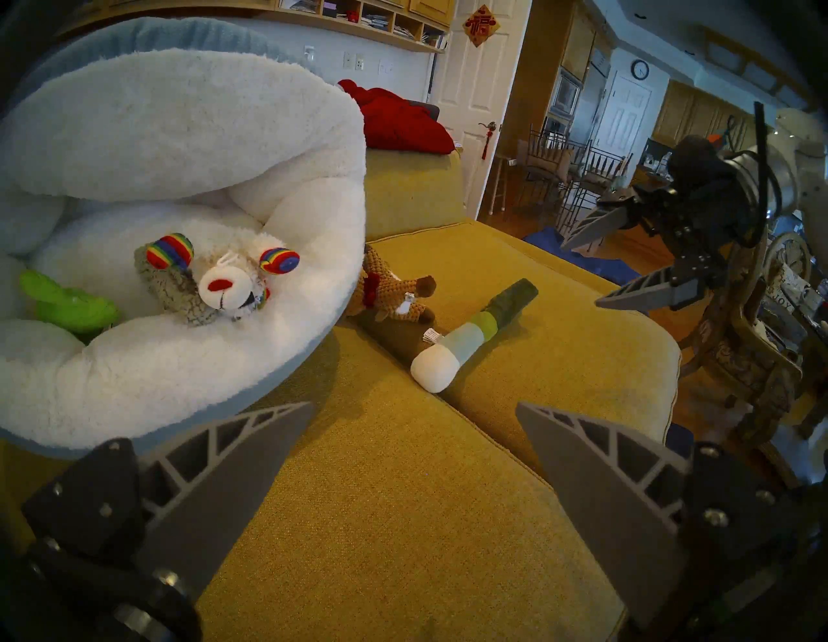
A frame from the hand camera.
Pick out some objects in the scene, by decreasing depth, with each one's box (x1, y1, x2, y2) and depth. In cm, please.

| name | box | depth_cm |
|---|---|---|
| white door | [593, 74, 651, 157] | 370.3 |
| round wall clock | [631, 59, 649, 80] | 339.0 |
| microwave oven | [548, 67, 583, 119] | 304.2 |
| wooden chair | [517, 128, 574, 209] | 297.7 |
| wooden chair | [556, 143, 632, 235] | 291.4 |
| white door | [431, 0, 532, 218] | 230.3 |
| red hanging door decoration | [463, 5, 500, 47] | 201.8 |
| red cloth | [339, 79, 455, 154] | 73.1 |
| brown plush toy | [344, 244, 436, 324] | 46.7 |
| green leek plush toy | [410, 279, 538, 393] | 40.7 |
| yellow sofa | [0, 150, 680, 642] | 26.1 |
| plush toy with rainbow ears | [134, 228, 300, 326] | 23.3 |

